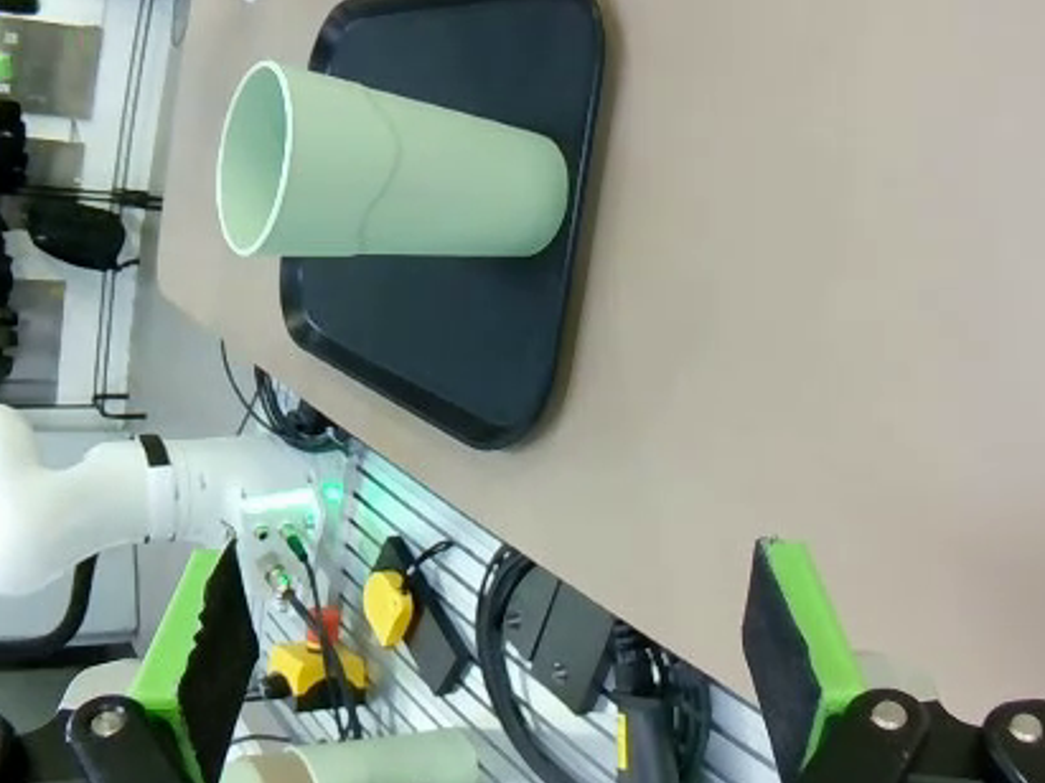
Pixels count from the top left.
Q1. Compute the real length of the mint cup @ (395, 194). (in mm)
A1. 171mm

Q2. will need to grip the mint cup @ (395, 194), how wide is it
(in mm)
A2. 74mm

